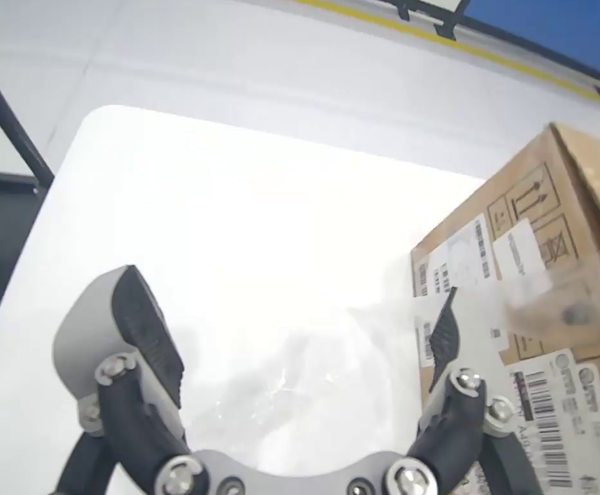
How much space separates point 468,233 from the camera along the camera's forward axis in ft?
0.798

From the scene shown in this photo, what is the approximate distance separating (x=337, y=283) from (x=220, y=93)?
1.293 m

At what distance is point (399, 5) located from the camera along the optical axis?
1.989 meters

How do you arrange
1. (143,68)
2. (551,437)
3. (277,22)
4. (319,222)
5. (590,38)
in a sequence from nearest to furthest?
(551,437) < (319,222) < (143,68) < (277,22) < (590,38)

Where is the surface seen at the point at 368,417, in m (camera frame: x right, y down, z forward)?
(0.056, 0.139, 0.239)

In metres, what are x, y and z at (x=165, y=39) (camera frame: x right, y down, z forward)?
(-0.600, -0.925, 1.404)

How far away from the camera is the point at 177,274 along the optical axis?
25.7 centimetres

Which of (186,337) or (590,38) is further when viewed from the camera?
(590,38)

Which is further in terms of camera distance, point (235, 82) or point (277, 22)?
point (277, 22)

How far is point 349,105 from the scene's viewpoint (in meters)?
1.497

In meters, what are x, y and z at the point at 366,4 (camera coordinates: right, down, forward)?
(0.408, -1.513, 1.994)

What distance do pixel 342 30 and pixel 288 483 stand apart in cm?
214.8

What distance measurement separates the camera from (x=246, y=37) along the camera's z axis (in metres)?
1.551

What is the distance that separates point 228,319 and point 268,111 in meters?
1.266

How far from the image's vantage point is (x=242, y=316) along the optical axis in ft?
0.833

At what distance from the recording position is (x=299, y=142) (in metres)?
0.357

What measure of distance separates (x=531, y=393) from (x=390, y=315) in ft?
0.453

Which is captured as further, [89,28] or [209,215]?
[89,28]

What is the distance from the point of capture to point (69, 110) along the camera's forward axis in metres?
1.098

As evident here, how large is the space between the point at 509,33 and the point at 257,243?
272.4 centimetres

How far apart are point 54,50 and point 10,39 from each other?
0.182 meters

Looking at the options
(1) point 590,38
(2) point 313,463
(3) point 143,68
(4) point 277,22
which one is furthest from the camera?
(1) point 590,38

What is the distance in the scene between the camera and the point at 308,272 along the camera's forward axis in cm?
28.7
